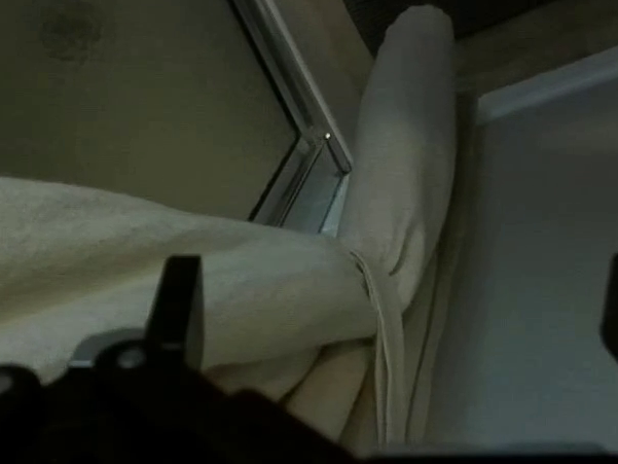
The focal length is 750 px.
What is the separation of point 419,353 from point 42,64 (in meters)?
0.417

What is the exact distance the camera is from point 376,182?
626mm

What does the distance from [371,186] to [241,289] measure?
0.289 meters

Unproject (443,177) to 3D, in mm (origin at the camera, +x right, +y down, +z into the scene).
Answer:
(123, -51, 697)

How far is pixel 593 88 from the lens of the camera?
1.092 meters

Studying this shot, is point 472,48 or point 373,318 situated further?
point 472,48

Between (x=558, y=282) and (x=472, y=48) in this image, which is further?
(x=472, y=48)

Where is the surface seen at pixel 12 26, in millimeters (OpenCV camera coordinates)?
(-265, -184, 650)

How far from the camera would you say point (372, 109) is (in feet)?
2.549

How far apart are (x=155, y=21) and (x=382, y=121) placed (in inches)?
12.15

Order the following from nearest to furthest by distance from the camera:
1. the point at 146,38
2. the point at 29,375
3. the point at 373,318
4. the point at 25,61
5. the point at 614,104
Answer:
the point at 29,375 → the point at 373,318 → the point at 25,61 → the point at 146,38 → the point at 614,104

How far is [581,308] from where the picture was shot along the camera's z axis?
2.308 ft

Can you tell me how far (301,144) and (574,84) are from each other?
411 millimetres

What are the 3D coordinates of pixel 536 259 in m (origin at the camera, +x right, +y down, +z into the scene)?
(0.235, 0.028, 0.802)

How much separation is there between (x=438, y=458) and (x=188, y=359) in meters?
0.050

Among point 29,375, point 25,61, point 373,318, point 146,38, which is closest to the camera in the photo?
point 29,375

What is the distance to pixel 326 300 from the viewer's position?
41.3cm

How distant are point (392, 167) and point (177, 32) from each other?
0.388 metres

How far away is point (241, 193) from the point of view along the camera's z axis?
917 mm

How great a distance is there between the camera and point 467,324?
75.9 cm

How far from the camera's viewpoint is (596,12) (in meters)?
1.124

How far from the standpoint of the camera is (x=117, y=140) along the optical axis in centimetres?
73.4

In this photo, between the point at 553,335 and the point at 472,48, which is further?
the point at 472,48
